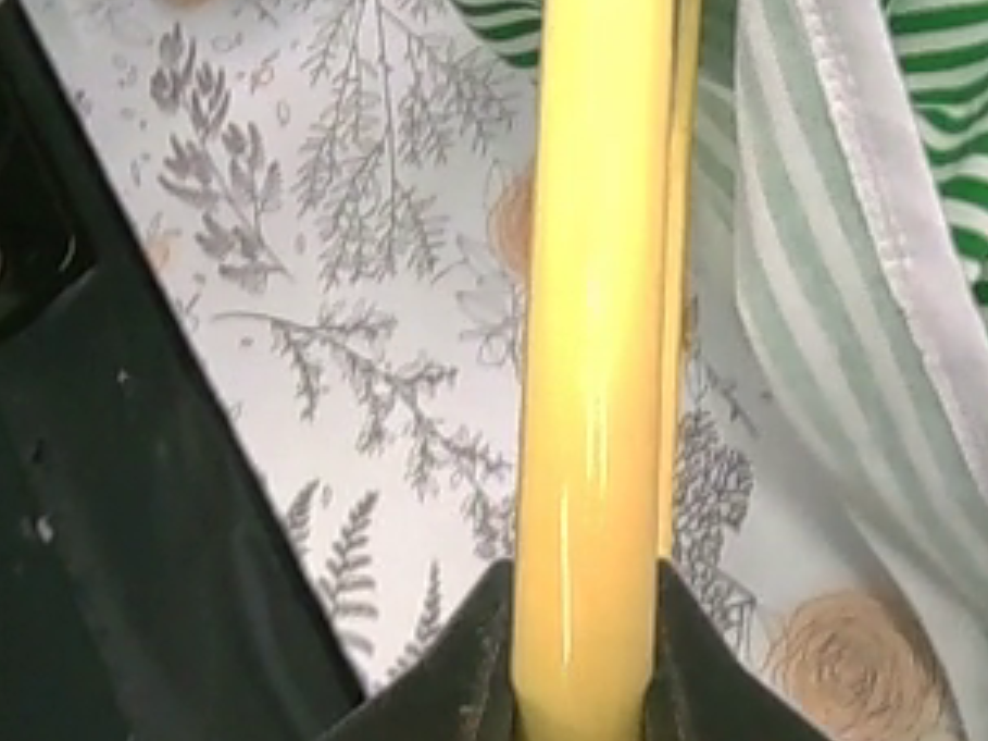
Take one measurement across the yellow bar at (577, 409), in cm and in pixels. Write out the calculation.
Actual size ≈ 1.1 cm
Edge pixels: (527, 408), (660, 413)
Apparent size = √((660 - 527)² + (413 - 408)²) = 133 px
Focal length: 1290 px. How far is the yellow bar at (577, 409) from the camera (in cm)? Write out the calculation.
Depth = focal length · actual size / apparent size = 1290 · 1.1 / 133 = 10.7 cm
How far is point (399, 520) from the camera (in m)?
0.348
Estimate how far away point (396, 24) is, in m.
0.394
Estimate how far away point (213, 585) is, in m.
0.366
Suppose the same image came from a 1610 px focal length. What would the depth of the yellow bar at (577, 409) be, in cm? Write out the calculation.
Depth = focal length · actual size / apparent size = 1610 · 1.1 / 133 = 13.3 cm
